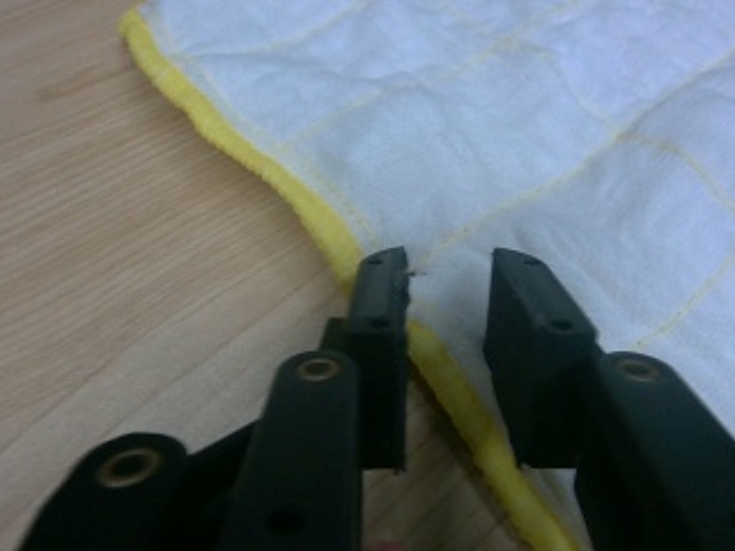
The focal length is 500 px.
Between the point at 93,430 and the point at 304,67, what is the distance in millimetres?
112

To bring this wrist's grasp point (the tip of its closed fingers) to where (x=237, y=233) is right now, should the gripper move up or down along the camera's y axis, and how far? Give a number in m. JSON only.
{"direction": "up", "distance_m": 0.018}

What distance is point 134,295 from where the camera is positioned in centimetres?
12.3

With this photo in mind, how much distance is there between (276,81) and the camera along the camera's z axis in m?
0.15

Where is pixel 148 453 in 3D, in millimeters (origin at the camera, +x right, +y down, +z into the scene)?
(-27, 22, 64)

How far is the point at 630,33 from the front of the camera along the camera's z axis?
152 millimetres

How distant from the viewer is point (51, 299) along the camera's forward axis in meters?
0.12

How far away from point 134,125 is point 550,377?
13.5 centimetres

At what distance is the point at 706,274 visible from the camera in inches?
4.62

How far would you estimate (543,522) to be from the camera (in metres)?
0.08

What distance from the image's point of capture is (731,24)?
150 mm

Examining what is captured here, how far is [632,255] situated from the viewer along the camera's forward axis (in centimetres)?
10.8

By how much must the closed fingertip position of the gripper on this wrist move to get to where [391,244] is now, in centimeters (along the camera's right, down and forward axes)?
(-1.2, -1.5, 0.1)

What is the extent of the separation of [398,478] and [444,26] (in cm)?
13.7

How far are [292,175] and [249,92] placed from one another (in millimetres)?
39

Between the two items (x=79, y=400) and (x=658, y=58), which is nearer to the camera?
(x=79, y=400)

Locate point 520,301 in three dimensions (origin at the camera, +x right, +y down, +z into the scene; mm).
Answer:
(25, 4, 80)

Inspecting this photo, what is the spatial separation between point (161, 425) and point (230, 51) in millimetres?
111

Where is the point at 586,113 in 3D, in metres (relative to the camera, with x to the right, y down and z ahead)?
(0.062, -0.046, 0.136)

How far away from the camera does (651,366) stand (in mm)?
70

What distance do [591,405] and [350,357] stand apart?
3.5 cm

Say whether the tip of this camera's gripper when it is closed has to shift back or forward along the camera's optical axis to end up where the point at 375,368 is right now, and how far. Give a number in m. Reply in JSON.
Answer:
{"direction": "back", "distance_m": 0.038}

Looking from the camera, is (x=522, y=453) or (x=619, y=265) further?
(x=619, y=265)

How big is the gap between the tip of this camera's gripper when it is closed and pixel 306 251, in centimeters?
3.6

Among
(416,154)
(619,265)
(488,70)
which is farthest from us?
(488,70)

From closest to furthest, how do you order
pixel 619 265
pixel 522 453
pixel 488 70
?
pixel 522 453 < pixel 619 265 < pixel 488 70

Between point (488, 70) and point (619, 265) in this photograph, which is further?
point (488, 70)
